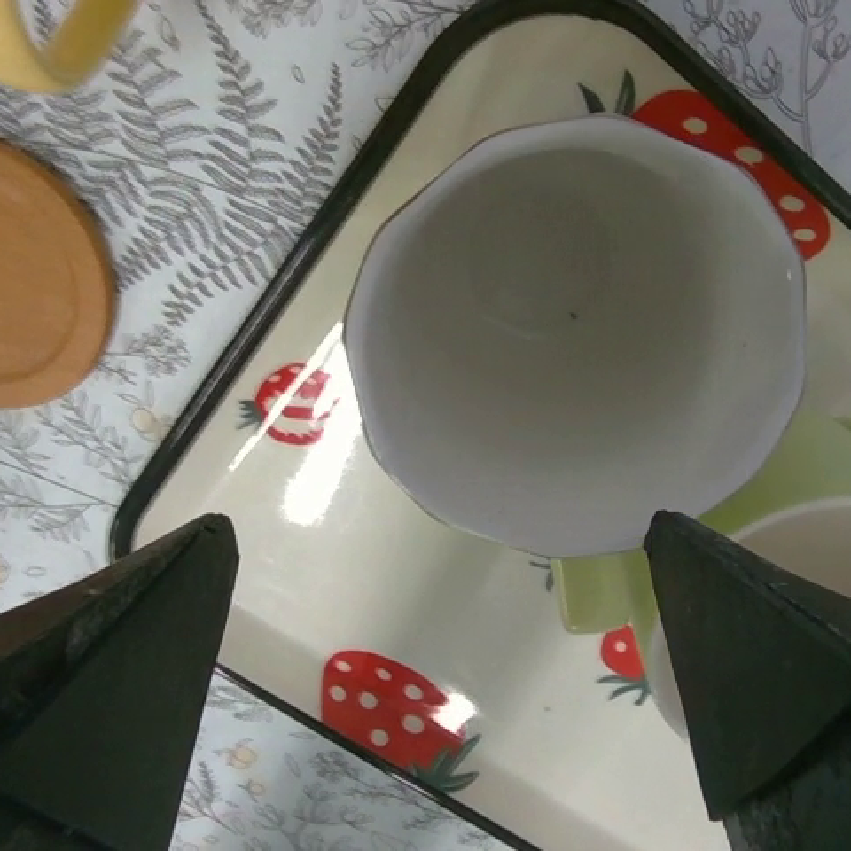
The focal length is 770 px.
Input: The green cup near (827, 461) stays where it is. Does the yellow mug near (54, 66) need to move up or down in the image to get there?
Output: down
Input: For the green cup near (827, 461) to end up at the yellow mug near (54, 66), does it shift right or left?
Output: left
